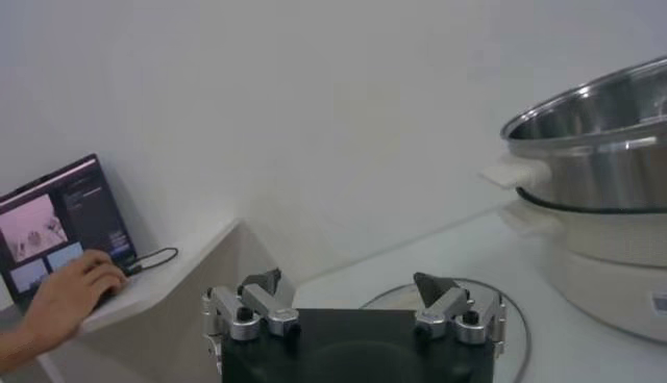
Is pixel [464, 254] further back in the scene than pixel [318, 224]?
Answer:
nope
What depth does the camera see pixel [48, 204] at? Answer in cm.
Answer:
In this image, the depth of pixel [48, 204] is roughly 78.8 centimeters.
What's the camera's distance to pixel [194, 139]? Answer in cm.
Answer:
The distance between the lens and pixel [194, 139] is 75.4 centimeters.
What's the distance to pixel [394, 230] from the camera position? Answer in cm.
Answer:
The depth of pixel [394, 230] is 76.4 centimeters.
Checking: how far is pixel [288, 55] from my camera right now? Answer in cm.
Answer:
The z-distance from the camera to pixel [288, 55] is 69.1 centimeters.
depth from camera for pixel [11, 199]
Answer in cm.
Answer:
The camera depth at pixel [11, 199] is 79.5 centimeters.
